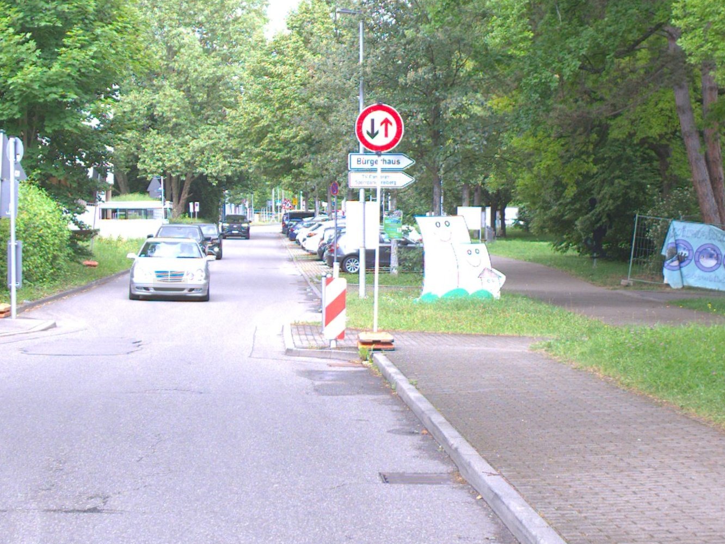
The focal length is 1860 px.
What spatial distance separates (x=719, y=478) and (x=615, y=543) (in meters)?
2.20

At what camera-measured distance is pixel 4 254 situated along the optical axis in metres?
33.1

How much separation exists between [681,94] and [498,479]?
145ft

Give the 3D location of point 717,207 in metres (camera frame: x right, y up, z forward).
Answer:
(9.87, 1.78, 52.13)

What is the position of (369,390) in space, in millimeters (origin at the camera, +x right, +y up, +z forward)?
(72, -1169, 18466)

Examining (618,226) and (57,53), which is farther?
(618,226)

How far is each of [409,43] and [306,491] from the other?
28.8m

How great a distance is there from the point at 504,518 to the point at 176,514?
1817mm

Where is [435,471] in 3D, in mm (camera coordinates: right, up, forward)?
(476, -1296, 12194)

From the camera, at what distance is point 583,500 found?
10.2 m

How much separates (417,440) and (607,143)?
4449 centimetres

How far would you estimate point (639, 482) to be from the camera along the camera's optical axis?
10.9 metres

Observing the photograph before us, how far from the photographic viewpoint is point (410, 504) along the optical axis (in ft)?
35.0

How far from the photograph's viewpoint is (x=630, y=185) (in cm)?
6077

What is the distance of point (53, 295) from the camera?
118ft

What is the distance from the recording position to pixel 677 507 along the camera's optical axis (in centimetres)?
985

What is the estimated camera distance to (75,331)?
28195 mm

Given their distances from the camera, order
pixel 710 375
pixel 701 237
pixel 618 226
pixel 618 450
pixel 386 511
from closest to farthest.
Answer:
pixel 386 511, pixel 618 450, pixel 710 375, pixel 701 237, pixel 618 226

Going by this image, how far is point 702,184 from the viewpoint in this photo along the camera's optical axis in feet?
192

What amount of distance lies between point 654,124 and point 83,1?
16.8 meters

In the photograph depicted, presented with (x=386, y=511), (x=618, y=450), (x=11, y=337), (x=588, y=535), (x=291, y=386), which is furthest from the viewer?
(x=11, y=337)

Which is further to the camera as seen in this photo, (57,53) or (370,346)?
(57,53)

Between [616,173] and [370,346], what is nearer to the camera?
[370,346]
